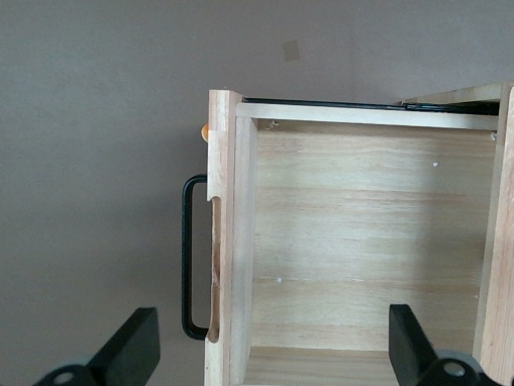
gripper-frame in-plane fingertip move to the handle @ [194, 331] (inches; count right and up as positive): -4, -6
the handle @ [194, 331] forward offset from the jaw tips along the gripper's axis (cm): 20
